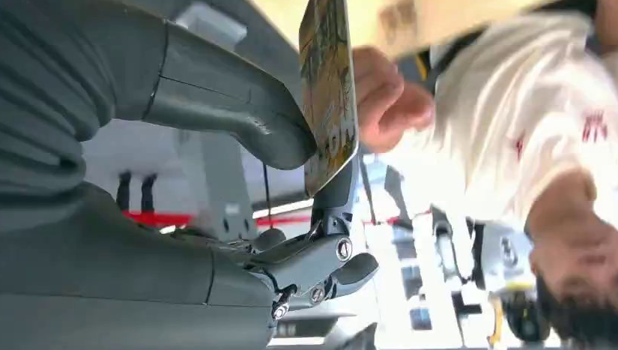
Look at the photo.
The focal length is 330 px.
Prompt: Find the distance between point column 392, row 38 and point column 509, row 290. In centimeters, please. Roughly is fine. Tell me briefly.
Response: The estimated distance from point column 509, row 290 to point column 392, row 38 is 157 cm.

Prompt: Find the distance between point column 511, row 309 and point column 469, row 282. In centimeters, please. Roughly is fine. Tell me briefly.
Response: The estimated distance from point column 469, row 282 to point column 511, row 309 is 22 cm.

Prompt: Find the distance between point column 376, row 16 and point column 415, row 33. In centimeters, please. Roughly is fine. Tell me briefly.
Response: The estimated distance from point column 415, row 33 to point column 376, row 16 is 9 cm.

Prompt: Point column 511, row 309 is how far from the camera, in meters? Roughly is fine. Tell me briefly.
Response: Point column 511, row 309 has a depth from the camera of 1.64 m.

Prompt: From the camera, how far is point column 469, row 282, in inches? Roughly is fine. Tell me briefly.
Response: Point column 469, row 282 is at a depth of 69 in.

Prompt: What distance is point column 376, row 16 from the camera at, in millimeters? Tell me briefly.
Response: Point column 376, row 16 is at a depth of 466 mm.

